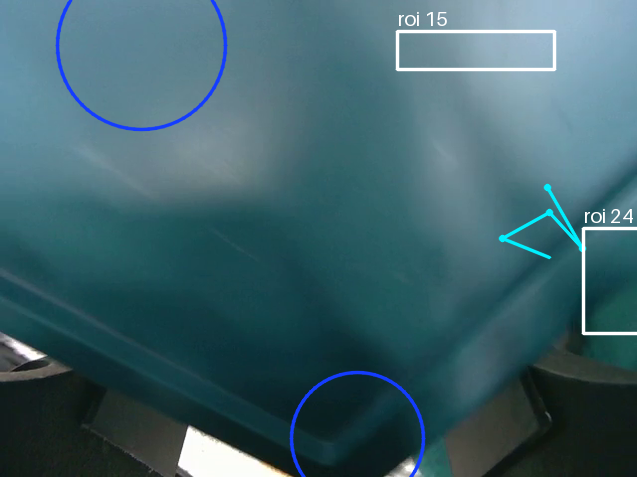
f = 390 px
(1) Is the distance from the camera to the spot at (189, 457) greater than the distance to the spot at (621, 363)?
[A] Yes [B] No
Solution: A
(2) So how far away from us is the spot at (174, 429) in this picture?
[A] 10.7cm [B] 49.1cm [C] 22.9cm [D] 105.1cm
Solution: A
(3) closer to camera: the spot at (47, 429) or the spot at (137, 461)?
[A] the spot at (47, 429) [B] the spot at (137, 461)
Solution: A
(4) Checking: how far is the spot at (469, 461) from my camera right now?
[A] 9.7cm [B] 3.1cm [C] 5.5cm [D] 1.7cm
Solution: A
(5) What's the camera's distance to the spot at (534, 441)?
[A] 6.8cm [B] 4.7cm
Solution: A
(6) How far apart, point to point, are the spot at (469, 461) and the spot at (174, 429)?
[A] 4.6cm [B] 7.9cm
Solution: B
